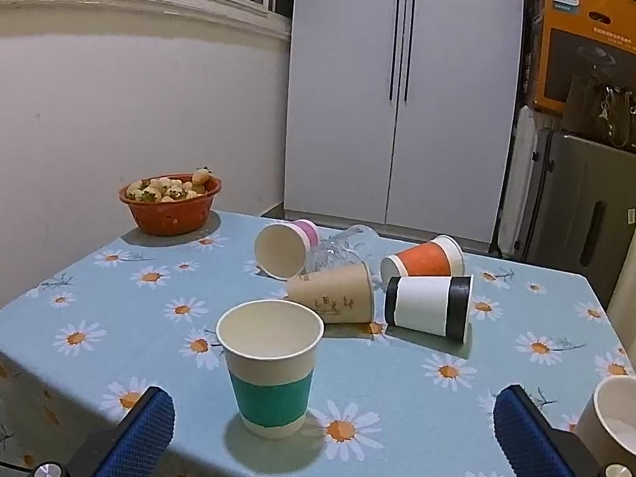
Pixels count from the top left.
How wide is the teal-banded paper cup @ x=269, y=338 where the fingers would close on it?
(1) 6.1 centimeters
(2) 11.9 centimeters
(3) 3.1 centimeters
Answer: (1) 6.1 centimeters
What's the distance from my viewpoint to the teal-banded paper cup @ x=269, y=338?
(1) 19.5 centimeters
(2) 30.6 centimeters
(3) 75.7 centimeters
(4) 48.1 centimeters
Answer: (2) 30.6 centimeters
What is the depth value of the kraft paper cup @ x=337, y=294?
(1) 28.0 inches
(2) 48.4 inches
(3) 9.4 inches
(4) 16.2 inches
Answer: (4) 16.2 inches
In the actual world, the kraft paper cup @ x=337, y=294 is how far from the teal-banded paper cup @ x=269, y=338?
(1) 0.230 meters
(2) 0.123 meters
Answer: (2) 0.123 meters
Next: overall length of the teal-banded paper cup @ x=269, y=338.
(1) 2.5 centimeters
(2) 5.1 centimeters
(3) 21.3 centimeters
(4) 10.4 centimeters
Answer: (4) 10.4 centimeters
